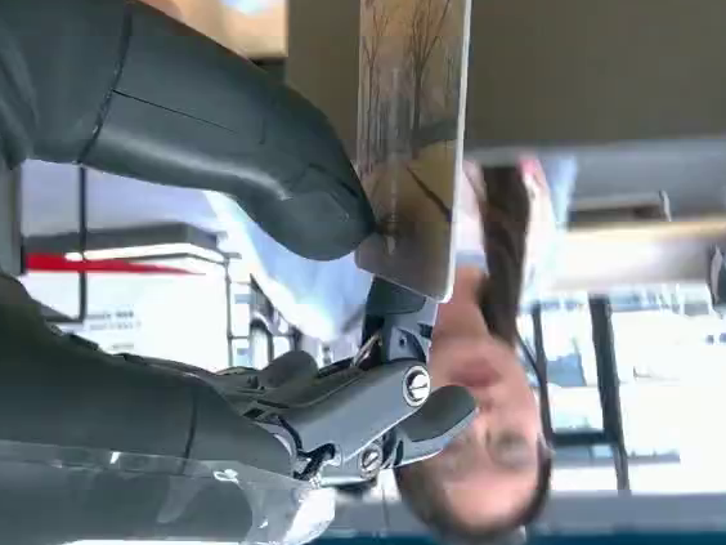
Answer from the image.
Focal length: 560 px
Query: how far is point (718,199) from point (303,71) in real life
Result: 302.5 centimeters.
Query: For the log: distance between point (243,0) and point (489,89)?
Result: 32.9 centimeters.
Query: In this picture, how far from the camera is point (718,199)?
Result: 273.7 centimeters.
Query: What is the depth value of point (243,0)?
Result: 52.5 centimeters.
Query: How far from point (569,0) is point (688,13)?
Result: 6.5 centimeters.
Query: Estimate the distance from the camera to point (489,89).
Result: 30.3 centimeters.
